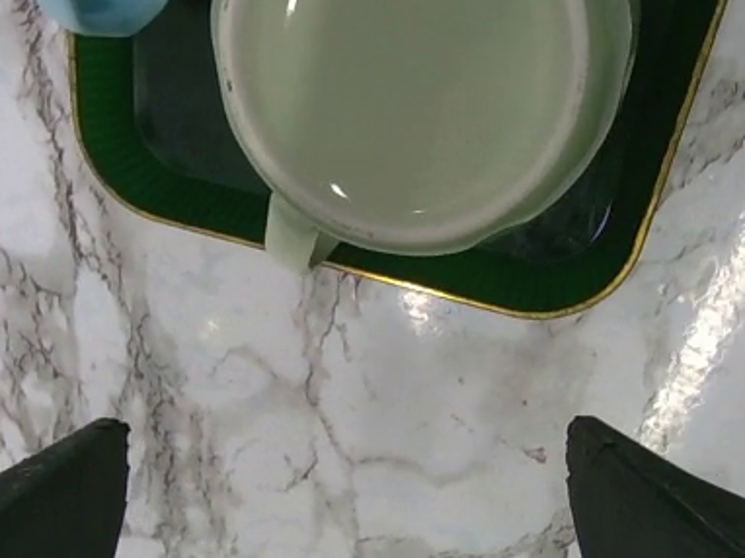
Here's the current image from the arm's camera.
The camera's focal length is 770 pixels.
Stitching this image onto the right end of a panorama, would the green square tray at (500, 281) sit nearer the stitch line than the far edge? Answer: no
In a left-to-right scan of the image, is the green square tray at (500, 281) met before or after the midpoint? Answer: after
